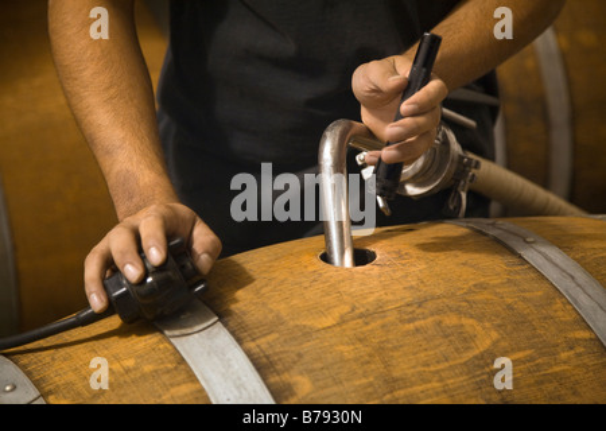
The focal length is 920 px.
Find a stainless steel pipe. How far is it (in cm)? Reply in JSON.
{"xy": [337, 189], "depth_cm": 80.2}
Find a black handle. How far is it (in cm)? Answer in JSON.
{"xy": [414, 86], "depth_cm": 77.6}
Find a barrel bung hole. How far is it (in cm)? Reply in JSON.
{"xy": [358, 256], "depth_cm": 85.2}
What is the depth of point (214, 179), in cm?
109.9
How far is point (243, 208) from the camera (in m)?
1.087
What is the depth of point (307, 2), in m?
0.975
